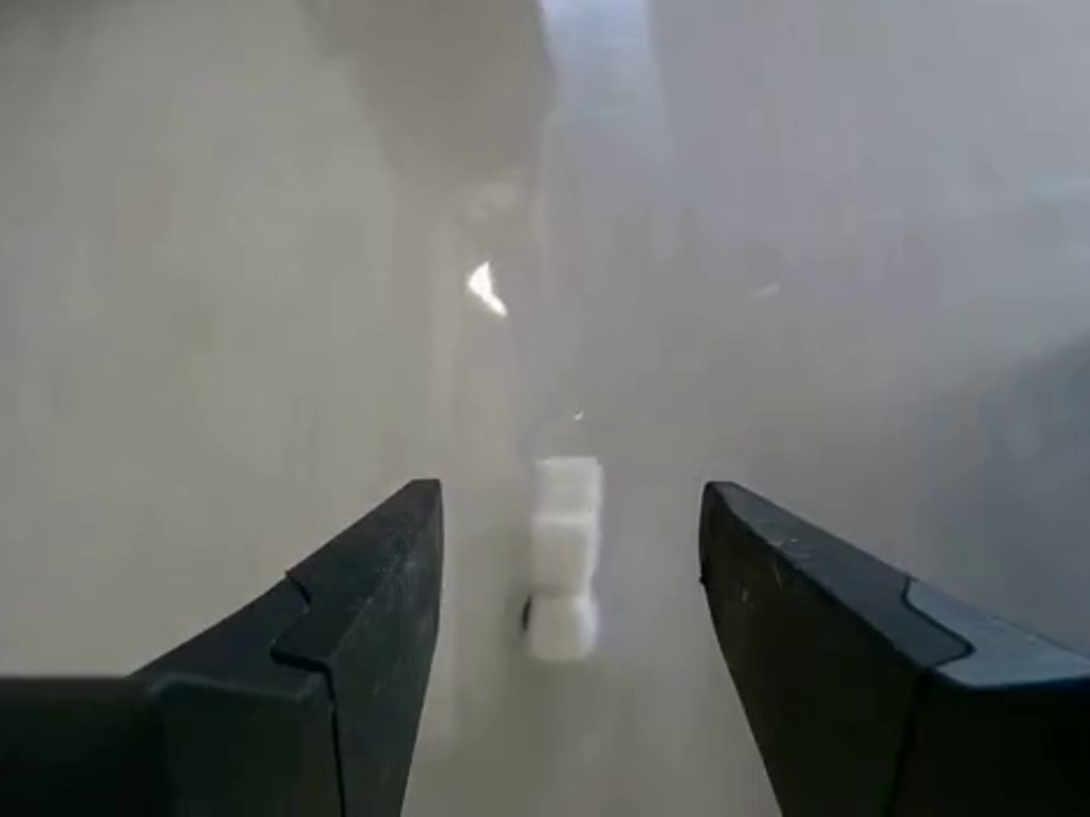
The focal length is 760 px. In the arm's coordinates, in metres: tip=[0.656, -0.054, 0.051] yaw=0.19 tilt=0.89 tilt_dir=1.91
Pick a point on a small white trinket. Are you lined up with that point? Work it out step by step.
Small white trinket: at (565, 554)
Going straight down, the gripper lands at: (612, 590)
Error right in the picture: about -0.009 m
Error up in the picture: about 0.007 m
Picture right, in the arm's axes = (cos(yaw), sin(yaw)) = (cos(0.19), sin(0.19)) = (0.982, 0.189)
Picture up, in the arm's axes = (-sin(yaw), cos(yaw)) = (-0.189, 0.982)
Move = error right * picture right + error up * picture up = -0.009 * (0.982, 0.189) + 0.007 * (-0.189, 0.982) = (-0.010, 0.005) m
New position = tip + move = (0.656, -0.054) + (-0.010, 0.005) = (0.646, -0.049) m
Distance to move = sqrt((-0.010)^2 + 0.005^2) = 0.011 m
Lined up (within 0.02 m)? 0.011 < 0.02, so yes
